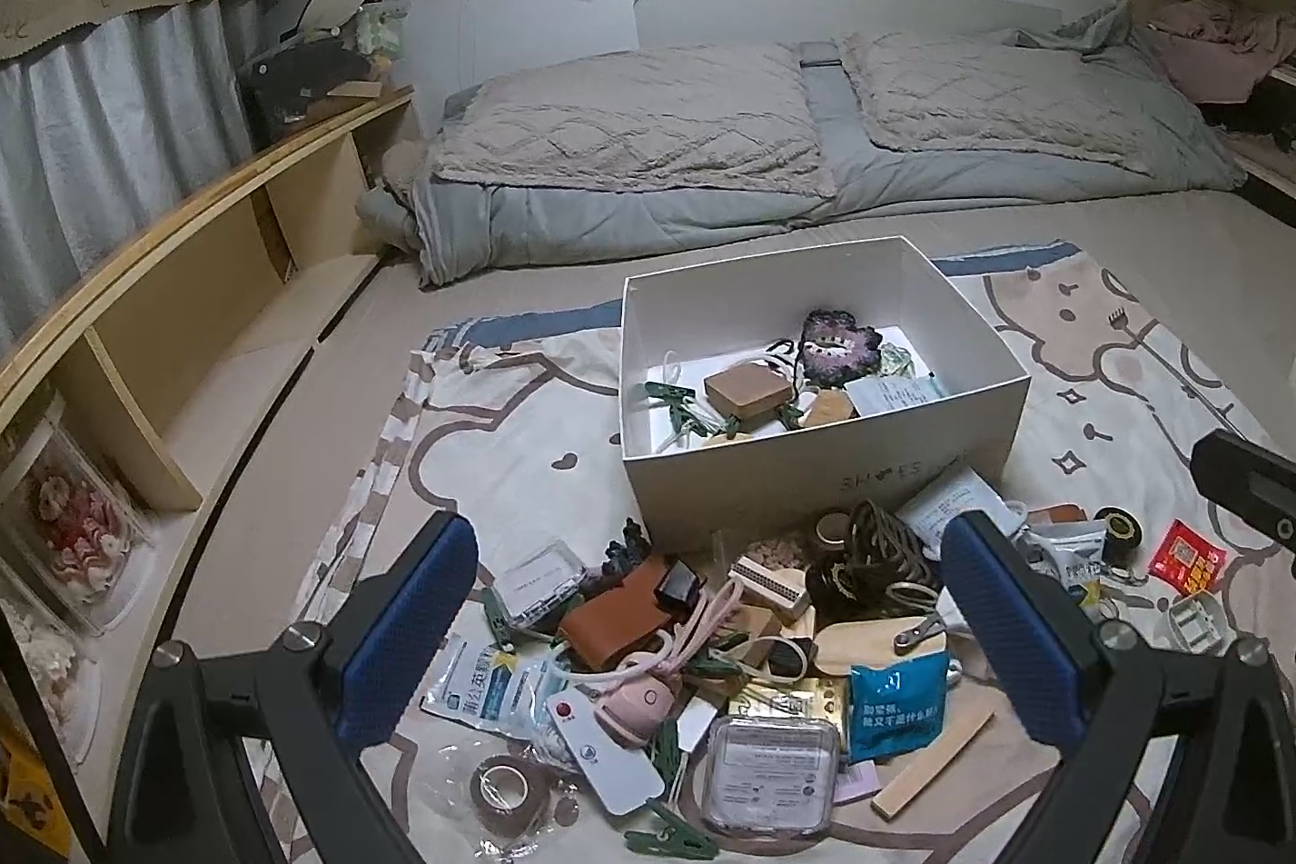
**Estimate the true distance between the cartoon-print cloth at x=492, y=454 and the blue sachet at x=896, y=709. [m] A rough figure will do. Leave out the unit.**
0.43

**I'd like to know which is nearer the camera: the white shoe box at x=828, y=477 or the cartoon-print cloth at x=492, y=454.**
white shoe box

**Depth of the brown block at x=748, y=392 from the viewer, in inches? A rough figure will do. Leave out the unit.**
21

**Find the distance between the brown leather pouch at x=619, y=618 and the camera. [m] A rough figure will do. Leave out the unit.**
0.34

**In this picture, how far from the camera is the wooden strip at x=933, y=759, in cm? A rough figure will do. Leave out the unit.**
25

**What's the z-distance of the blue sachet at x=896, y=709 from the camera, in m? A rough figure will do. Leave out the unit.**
0.27

